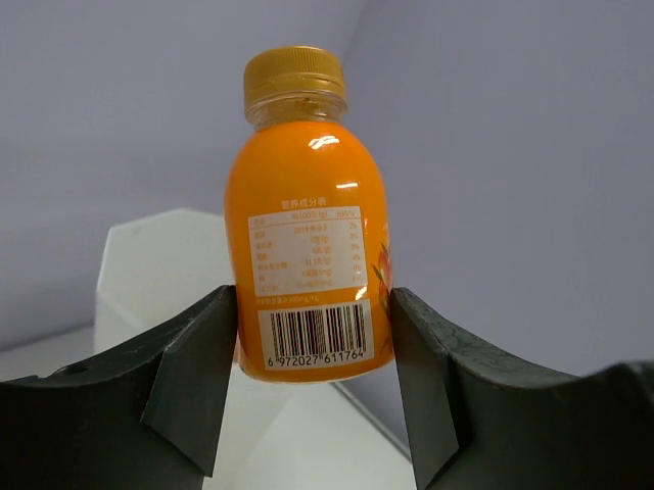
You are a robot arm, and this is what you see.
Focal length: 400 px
### Locate an orange cap and estimate the distance from the camera (cm). Don't guess: give null if it isn't shown.
(293, 74), 14cm

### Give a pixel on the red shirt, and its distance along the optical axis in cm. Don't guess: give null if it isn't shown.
null

### What's the camera's distance to the spot at (638, 133)? (in cm) Round it. Number only.
43

